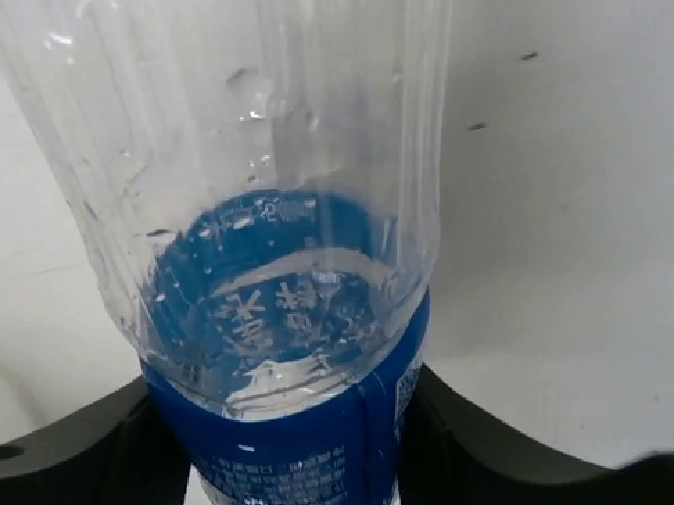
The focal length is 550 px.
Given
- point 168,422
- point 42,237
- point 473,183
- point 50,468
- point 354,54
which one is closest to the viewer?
point 50,468

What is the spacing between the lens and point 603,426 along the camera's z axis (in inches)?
9.12

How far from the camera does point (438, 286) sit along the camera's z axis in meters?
0.195

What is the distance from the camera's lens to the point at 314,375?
0.095 meters

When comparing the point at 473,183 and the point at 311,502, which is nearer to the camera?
the point at 311,502

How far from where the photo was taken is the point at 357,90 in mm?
155

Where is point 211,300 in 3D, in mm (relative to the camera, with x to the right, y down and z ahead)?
(-24, 9, 103)

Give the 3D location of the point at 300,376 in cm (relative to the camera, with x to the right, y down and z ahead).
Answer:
(-0.6, 2.2, 9.5)

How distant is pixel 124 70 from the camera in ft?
0.515

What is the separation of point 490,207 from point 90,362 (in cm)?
18.5

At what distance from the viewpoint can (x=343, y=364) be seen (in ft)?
0.315

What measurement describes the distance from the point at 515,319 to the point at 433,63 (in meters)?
0.100

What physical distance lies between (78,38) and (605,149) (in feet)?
0.502

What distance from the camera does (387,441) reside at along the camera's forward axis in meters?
0.106

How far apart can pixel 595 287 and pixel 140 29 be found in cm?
16.5

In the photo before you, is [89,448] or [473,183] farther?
[473,183]

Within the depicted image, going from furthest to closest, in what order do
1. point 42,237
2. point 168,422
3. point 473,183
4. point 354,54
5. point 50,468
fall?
point 42,237
point 473,183
point 354,54
point 168,422
point 50,468

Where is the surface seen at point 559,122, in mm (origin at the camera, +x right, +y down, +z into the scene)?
(63, -36, 157)

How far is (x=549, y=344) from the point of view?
0.678 feet

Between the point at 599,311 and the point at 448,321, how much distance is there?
0.174 feet

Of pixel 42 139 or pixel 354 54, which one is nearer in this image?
pixel 354 54

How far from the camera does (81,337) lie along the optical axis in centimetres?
23.2
